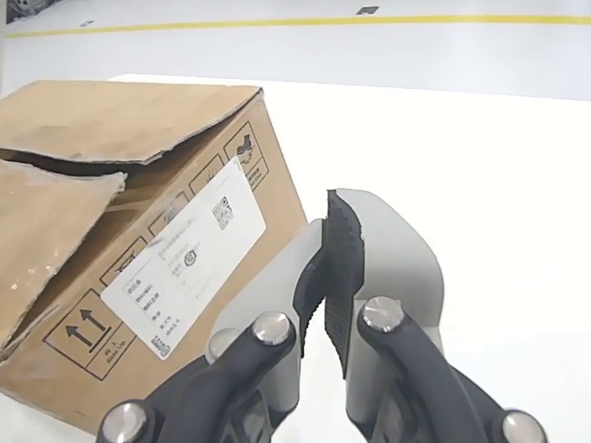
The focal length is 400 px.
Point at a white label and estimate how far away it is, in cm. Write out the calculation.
Pixel: (177, 275)
Edges: (131, 329), (254, 199)
Span in pixels = √((254 - 131)² + (329 - 199)²) = 179 px
Physical span ≈ 12.7 cm
Depth = focal length · physical span / span in pixels = 400 · 12.7 / 179 = 28.4 cm
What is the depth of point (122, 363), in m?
0.240
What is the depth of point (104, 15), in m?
3.435
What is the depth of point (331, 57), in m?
2.035
